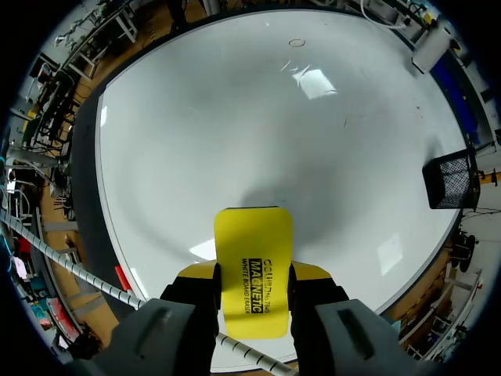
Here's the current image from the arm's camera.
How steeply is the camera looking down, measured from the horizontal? 83°
